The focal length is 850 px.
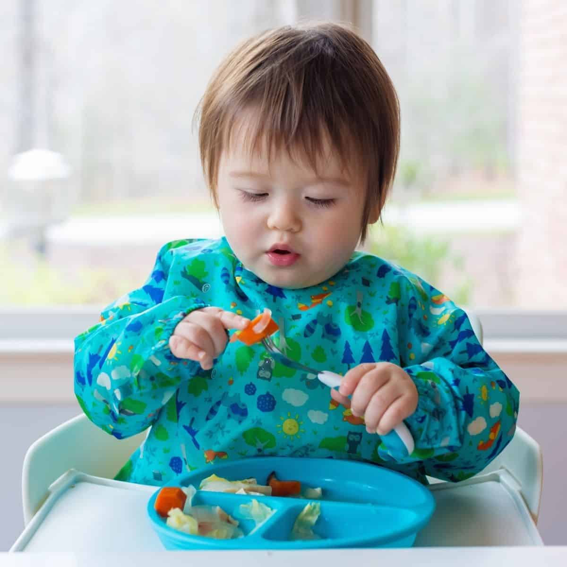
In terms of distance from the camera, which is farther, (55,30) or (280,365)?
(55,30)

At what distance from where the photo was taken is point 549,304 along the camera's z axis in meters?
1.92

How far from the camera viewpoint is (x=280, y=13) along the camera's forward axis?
172 cm

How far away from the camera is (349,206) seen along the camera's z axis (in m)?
0.95

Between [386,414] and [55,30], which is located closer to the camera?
[386,414]

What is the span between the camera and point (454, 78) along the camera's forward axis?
1.80 metres

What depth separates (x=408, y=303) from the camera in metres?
1.02

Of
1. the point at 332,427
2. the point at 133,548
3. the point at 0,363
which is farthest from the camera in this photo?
the point at 0,363

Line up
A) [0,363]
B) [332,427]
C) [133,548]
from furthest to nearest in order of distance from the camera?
[0,363]
[332,427]
[133,548]

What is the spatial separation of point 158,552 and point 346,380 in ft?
1.01

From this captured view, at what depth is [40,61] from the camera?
69.7 inches

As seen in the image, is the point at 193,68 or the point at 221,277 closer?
the point at 221,277

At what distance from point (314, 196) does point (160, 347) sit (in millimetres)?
229

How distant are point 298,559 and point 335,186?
49 centimetres

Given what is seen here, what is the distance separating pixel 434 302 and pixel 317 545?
1.55ft

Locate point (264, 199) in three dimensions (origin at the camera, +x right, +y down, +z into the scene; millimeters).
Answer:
(-21, -91, 923)

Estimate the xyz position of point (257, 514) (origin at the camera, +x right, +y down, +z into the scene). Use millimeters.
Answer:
(-23, 210, 778)

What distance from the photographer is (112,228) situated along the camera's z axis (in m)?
1.85

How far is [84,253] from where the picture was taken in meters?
1.86

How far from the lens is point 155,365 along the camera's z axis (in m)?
0.88

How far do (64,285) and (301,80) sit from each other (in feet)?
3.57

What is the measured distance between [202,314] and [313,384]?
171 mm

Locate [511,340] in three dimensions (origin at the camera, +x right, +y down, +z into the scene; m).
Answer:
(0.47, 0.12, 1.76)
